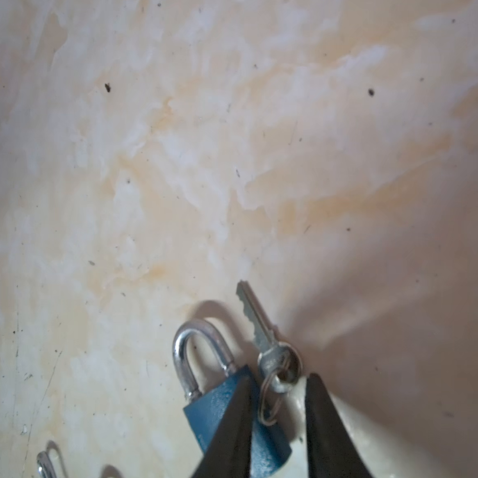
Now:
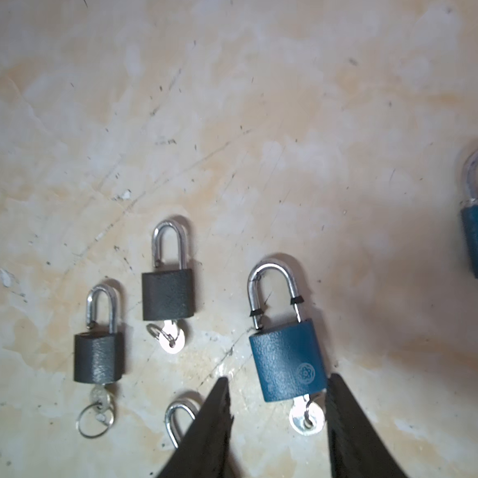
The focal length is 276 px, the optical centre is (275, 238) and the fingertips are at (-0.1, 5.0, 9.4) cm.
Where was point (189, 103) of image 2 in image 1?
[29, 339]
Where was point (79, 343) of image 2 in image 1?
out of view
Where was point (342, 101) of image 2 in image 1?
[97, 304]
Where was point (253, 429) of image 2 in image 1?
out of view
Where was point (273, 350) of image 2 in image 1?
out of view
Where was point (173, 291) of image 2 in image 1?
out of view
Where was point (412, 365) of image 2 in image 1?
out of view
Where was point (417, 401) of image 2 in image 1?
out of view
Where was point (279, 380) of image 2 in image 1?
out of view
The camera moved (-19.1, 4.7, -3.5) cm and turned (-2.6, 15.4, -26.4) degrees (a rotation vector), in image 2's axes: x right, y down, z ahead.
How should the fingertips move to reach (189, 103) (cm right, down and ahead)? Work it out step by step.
Same point in image 1: (29, 339)
Lens distortion: small
With the camera's turn undone = (29, 339) rotated by (2.6, -15.4, 26.4) degrees = (-176, 176)
Parallax in x = -176 - 189 = -365 px
Pixels from centre = -176 - 275 = -451 px
Depth = (focal length * move right - pixels from centre * move ahead) / parallax = (276 * (-19.1) - (-451) * (-3.5)) / (-365) = (-5271.6 - 1578.5) / (-365) = -6850.1 / (-365) = 18.8 cm
Right of the camera: about -5.9 cm
Down from the camera: about -8.6 cm
From the fingertips = (right, down, depth) - fingertips = (-5.9, -8.6, 18.8) - (-0.1, 5.0, 9.4) = (-5.8, -13.6, 9.4) cm
Is that point where the fingertips would close? no
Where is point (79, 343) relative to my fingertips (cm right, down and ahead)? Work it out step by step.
Same point in image 1: out of view, so can't triangulate
Depth by eye: about 18.0 cm
Right of the camera: about -12.9 cm
Down from the camera: about 6.5 cm
From the fingertips = (right, down, depth) - fingertips = (-12.9, 6.5, 18.0) - (-0.1, 5.0, 9.4) = (-12.8, 1.5, 8.6) cm
Is that point where the fingertips would close? no
